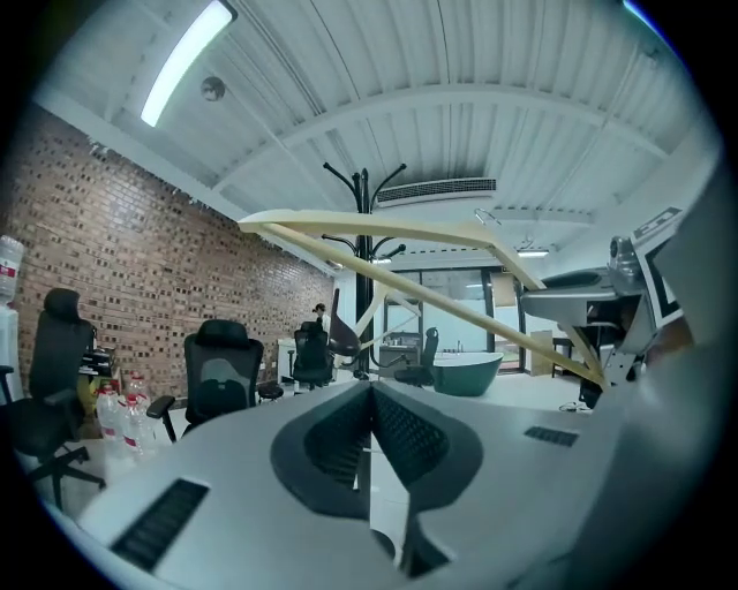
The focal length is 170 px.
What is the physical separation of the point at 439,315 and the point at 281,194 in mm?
6522

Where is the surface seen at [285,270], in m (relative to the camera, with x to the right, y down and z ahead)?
(-2.518, -0.465, 4.784)

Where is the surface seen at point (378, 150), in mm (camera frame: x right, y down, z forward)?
(101, -2179, 2409)

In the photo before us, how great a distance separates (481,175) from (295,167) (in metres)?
3.420

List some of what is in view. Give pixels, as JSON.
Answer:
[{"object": "held hanger", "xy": [405, 231]}, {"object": "coat stand", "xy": [363, 295]}]

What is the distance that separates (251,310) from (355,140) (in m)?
4.029

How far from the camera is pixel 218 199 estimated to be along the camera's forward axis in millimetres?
2773

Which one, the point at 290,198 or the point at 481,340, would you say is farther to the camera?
the point at 481,340

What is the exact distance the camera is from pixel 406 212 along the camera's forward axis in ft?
10.863

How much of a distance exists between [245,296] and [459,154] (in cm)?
506.1

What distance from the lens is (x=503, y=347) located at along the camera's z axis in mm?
5683

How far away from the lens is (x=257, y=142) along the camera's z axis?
205.4cm

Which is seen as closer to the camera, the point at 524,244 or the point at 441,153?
the point at 441,153

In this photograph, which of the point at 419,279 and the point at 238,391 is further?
the point at 419,279

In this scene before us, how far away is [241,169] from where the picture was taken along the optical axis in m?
2.326

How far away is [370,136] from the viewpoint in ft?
7.085

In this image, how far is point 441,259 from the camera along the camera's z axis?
21.410 feet

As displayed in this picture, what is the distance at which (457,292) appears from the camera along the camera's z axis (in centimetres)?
669.5
